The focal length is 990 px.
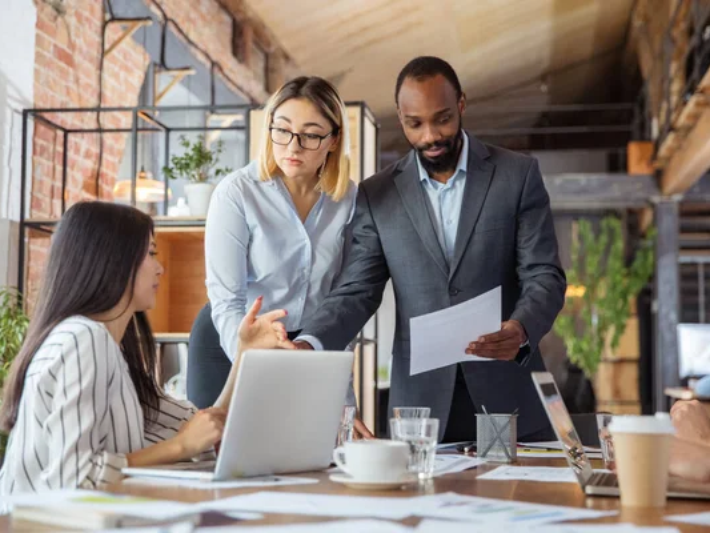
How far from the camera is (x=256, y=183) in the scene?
2142 millimetres

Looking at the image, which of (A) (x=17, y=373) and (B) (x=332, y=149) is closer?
(A) (x=17, y=373)

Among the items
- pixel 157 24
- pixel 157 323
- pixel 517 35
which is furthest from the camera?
pixel 517 35

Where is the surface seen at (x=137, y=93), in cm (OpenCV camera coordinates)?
(-140, -111, 635)

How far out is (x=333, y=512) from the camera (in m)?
1.10

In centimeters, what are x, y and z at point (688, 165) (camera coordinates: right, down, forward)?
(280, -84, 830)

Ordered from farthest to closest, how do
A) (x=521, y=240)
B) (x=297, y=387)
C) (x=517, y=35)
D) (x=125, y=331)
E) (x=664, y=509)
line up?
1. (x=517, y=35)
2. (x=521, y=240)
3. (x=125, y=331)
4. (x=297, y=387)
5. (x=664, y=509)

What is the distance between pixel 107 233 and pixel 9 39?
3556mm

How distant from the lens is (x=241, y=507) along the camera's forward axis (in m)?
1.12

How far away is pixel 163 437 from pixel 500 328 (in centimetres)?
69

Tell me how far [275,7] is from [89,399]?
621 cm

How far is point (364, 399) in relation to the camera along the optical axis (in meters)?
5.41

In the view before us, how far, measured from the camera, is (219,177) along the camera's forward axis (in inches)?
218

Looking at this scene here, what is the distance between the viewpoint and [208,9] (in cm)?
700

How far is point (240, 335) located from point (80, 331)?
370 millimetres

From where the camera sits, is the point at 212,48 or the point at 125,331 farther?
the point at 212,48

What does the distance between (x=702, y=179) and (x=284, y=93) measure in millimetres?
8312

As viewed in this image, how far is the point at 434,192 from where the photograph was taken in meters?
2.24

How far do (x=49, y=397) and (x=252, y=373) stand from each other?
292mm

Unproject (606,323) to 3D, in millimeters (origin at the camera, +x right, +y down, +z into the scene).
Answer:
(2907, 654, 11408)

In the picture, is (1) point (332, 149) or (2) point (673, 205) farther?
(2) point (673, 205)

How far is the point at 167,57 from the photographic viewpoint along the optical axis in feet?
21.7

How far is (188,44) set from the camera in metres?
6.62
